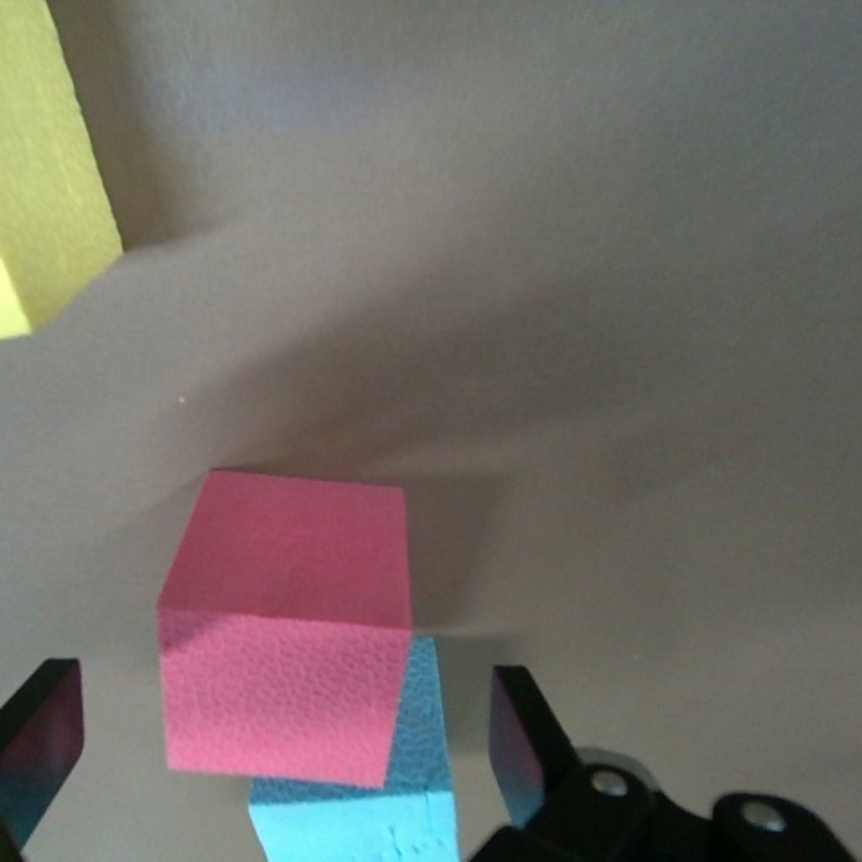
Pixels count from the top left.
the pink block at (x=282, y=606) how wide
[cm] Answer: 5.8 cm
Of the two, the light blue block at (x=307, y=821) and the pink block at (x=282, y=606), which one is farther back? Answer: the light blue block
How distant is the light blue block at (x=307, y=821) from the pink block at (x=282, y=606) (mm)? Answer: 81 mm
